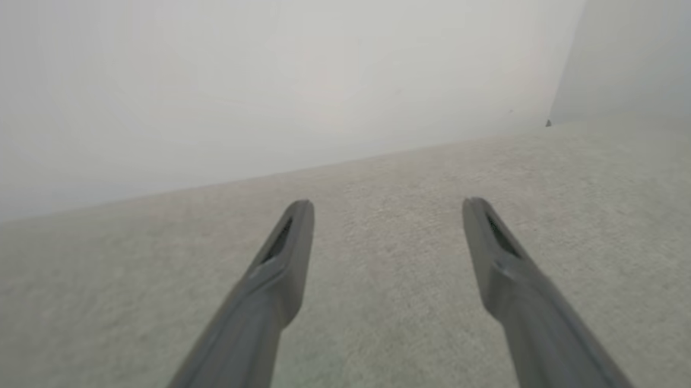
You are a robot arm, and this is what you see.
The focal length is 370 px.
When pixel <56, 119> and pixel <76, 276> are compared by camera distance, the farther is pixel <56, 119>.
Measured from the camera, the plain white wall @ <210, 28> is 35.5 centimetres away.
Looking at pixel <299, 221> and pixel <629, 279>, the one further back is pixel <629, 279>.
Seen from the camera, pixel <9, 358> lies at a depth of 17.7 centimetres.
